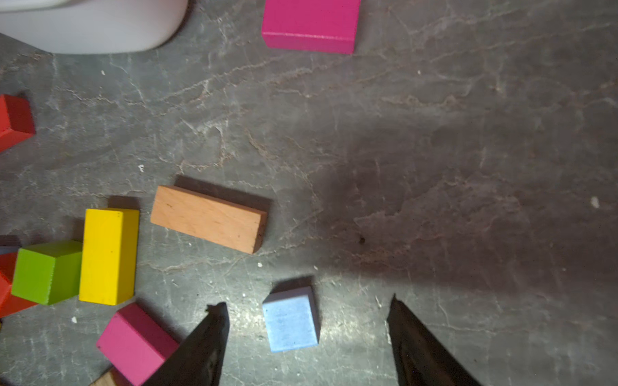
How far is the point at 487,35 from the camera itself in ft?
0.465

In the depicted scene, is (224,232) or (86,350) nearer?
(224,232)

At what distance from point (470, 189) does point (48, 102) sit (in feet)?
1.061

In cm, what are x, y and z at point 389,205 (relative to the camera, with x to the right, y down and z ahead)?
(5.2, 0.7, 14.8)

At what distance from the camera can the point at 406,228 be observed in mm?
146

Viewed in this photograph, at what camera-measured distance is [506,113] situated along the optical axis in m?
0.140

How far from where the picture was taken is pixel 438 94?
14.5 centimetres

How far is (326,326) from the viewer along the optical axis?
0.151 metres

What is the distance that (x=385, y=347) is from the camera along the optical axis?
0.147 m

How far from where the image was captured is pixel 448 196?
5.65 inches

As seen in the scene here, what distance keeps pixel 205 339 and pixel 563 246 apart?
7.56 inches

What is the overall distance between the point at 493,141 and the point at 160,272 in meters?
0.238

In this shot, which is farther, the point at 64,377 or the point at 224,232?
the point at 64,377

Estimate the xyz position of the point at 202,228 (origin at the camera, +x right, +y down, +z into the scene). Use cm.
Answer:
(-6.9, 2.1, 14.8)

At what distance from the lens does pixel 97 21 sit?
126 mm

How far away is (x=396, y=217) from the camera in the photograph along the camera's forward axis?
0.483 ft

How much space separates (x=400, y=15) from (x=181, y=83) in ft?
0.524

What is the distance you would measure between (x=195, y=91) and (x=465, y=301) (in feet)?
0.732

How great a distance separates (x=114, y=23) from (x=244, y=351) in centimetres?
20.8

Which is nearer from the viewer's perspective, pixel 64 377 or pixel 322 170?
pixel 322 170

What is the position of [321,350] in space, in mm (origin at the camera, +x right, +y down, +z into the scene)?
(8, 96, 152)
